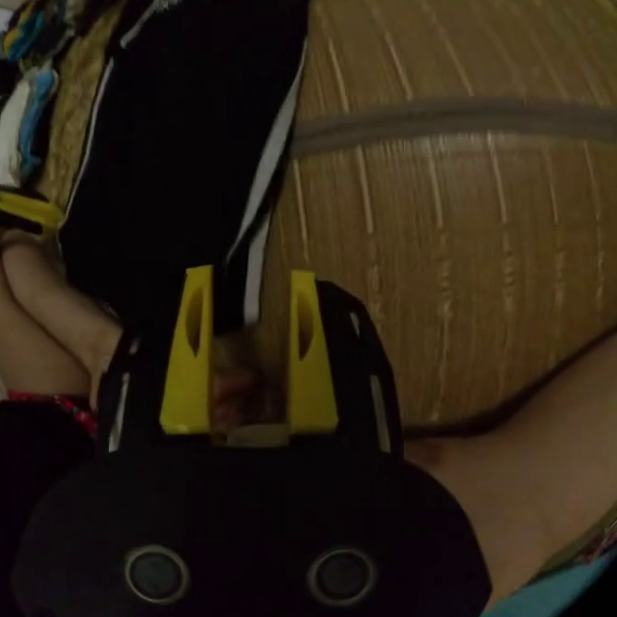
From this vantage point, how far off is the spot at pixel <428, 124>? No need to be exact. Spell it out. One hundred ninety-nine millimetres
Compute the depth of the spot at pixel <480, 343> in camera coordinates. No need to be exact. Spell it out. Two hundred twenty-eight millimetres
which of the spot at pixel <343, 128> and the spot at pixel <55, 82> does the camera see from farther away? The spot at pixel <55, 82>
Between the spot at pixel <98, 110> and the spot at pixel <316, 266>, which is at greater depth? The spot at pixel <98, 110>
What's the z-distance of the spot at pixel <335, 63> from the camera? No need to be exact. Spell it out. Two hundred four millimetres
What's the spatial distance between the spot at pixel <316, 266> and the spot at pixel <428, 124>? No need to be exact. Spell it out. One hundred eighty millimetres
